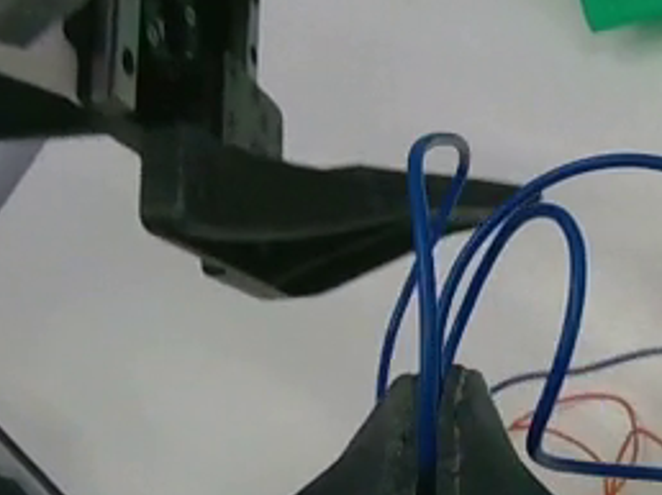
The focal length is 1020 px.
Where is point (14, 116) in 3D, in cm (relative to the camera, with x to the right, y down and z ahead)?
(-8.1, -3.4, 27.7)

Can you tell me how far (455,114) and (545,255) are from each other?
109 mm

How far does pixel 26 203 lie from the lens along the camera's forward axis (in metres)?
0.74

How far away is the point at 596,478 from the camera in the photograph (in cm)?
43.1

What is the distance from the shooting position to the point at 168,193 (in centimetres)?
22.0

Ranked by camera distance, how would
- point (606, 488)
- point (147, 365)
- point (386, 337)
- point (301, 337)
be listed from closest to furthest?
point (606, 488) < point (386, 337) < point (301, 337) < point (147, 365)

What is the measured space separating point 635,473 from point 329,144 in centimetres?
27.3

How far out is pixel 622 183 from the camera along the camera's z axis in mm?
482

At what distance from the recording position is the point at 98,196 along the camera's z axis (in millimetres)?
699

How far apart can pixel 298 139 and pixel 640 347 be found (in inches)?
10.16

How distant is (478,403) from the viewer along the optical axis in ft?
0.41

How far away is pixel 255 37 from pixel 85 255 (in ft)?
1.31

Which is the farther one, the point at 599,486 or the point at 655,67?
the point at 655,67

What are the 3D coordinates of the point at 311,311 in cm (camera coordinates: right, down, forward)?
(-0.9, 3.5, 55.7)

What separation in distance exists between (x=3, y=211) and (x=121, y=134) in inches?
20.83

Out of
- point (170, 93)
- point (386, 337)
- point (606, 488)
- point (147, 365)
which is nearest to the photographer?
point (170, 93)

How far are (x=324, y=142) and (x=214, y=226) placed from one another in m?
0.38

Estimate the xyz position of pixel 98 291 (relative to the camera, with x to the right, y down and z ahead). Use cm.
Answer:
(-14.3, 2.7, 66.1)

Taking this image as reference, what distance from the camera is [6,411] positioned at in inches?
26.17

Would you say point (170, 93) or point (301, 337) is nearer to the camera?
point (170, 93)

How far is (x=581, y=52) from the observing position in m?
0.53

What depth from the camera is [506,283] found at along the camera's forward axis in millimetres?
497

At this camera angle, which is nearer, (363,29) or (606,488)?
(606,488)
